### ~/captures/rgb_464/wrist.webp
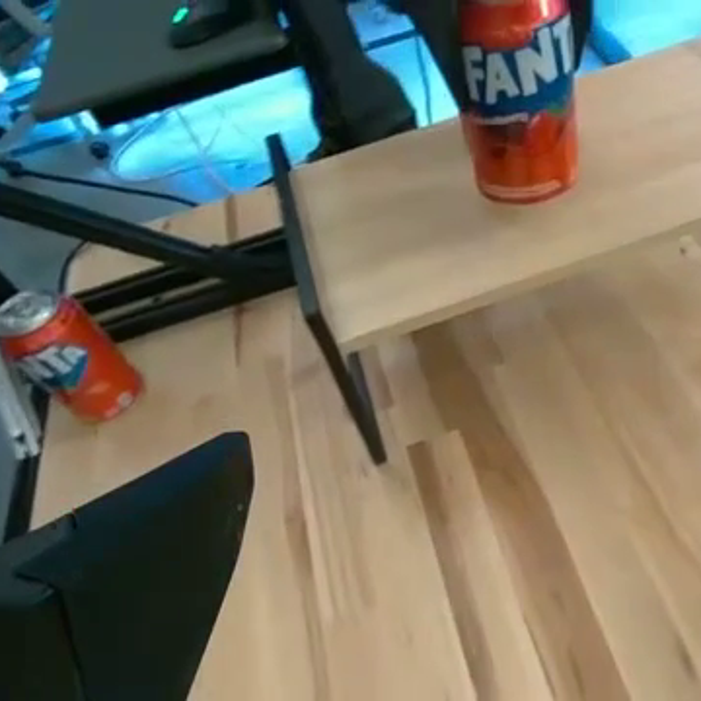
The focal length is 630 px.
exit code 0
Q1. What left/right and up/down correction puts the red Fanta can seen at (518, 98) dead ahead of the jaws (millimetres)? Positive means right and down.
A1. 31, -64

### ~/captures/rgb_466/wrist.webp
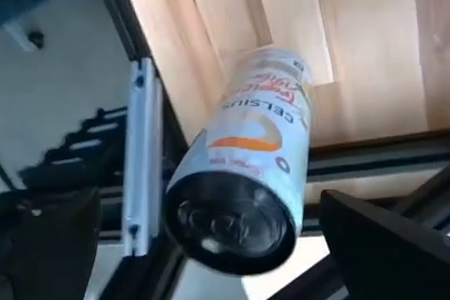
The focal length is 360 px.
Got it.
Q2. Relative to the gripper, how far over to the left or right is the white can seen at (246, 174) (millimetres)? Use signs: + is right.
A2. 12

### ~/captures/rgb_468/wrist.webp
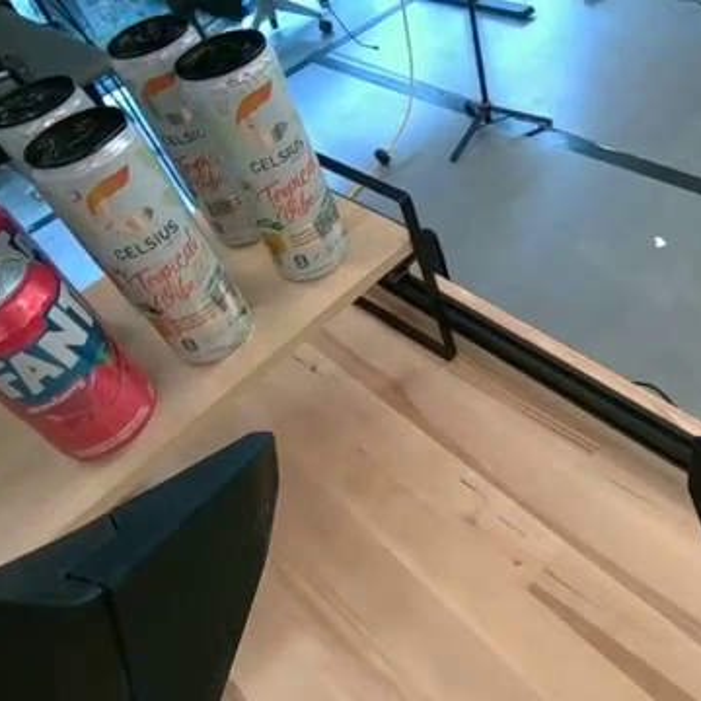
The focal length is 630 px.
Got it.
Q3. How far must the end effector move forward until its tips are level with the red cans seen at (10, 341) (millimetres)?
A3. 186

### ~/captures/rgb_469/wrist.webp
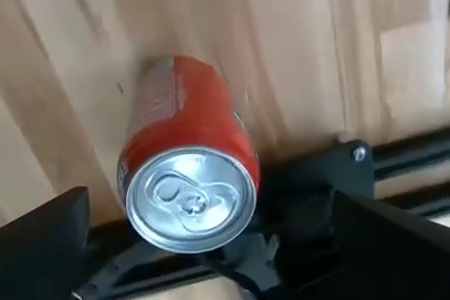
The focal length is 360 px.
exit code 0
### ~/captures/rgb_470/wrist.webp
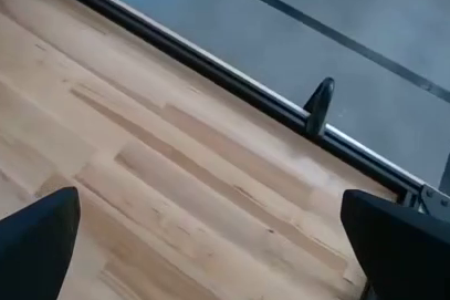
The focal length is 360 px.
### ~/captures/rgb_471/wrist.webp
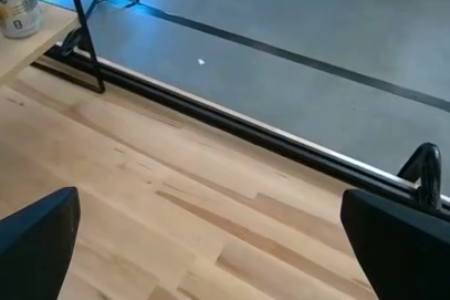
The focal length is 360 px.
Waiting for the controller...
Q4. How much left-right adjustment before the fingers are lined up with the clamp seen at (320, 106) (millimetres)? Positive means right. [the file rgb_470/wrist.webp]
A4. 167

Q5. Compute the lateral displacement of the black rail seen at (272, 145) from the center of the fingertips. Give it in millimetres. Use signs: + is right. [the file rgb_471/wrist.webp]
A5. 112

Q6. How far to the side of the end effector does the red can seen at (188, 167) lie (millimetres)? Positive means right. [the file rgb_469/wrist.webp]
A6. -10

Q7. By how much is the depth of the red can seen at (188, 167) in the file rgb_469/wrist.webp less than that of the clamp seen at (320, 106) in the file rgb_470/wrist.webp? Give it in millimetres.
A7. 336

